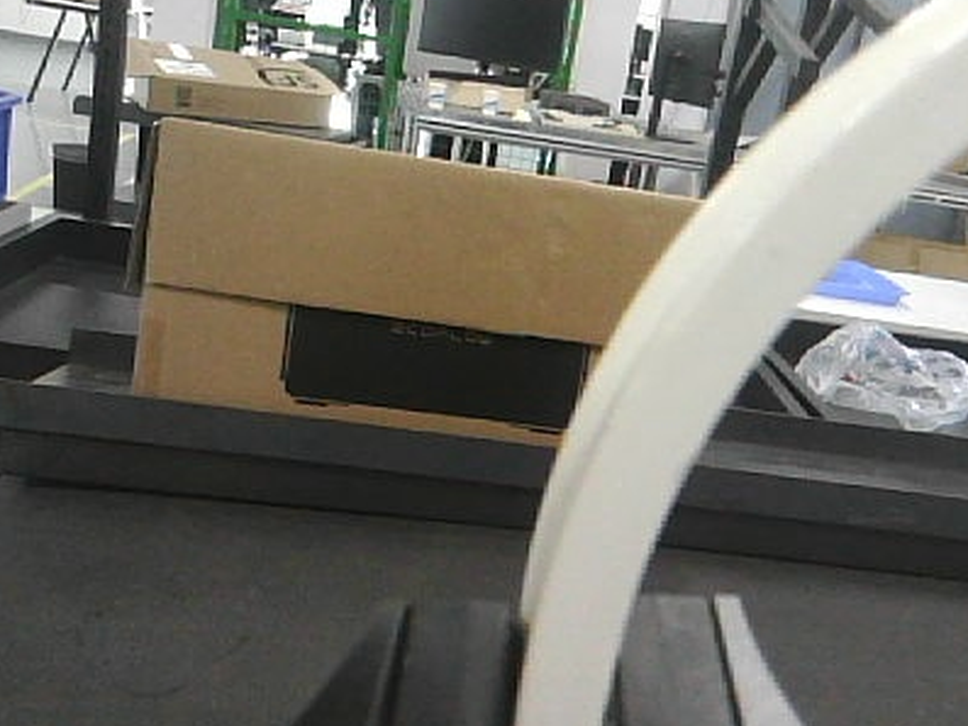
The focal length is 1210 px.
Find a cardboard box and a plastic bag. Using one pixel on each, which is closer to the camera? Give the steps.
Cardboard box: pixel (327, 281), depth ≈ 93.3 cm
Plastic bag: pixel (859, 366), depth ≈ 176.8 cm
Compare the depths: 93.3 < 176.8
Closer to the camera: cardboard box
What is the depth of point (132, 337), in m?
1.175
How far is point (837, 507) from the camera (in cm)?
99.9
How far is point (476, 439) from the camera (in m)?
0.949
